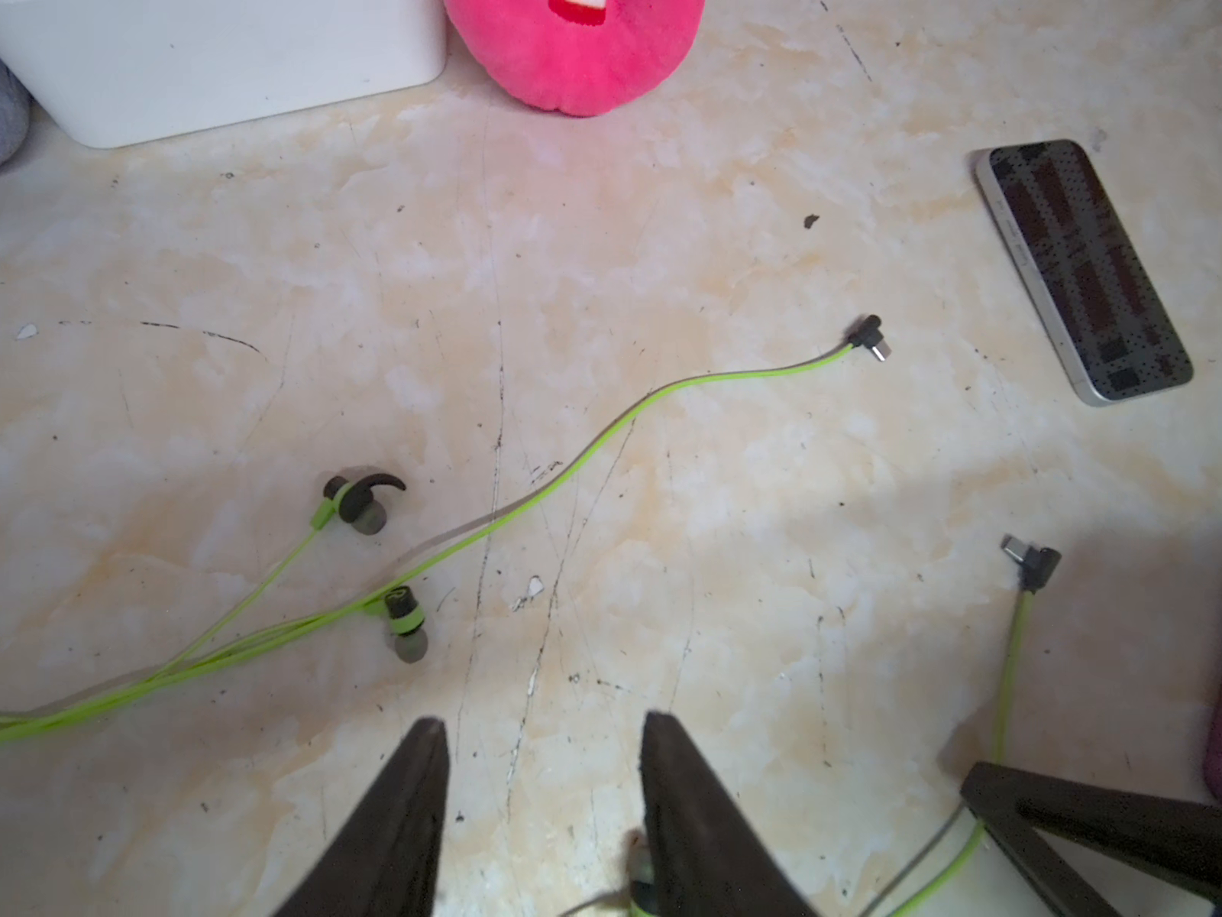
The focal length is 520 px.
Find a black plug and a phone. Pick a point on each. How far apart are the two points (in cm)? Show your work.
Black plug: pixel (867, 335), depth ≈ 25.5 cm
Phone: pixel (1116, 341), depth ≈ 27.5 cm
Difference in the image plane ≈ 14.7 cm
Depth difference = 27.5 − 25.5 = 2.0 cm
Distance = √(difference in the image plane² + depth difference²) = √(14.7² + 2.0²) = 14.8 cm
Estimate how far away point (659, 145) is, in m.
0.275
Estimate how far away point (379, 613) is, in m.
0.195
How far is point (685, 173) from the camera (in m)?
0.273
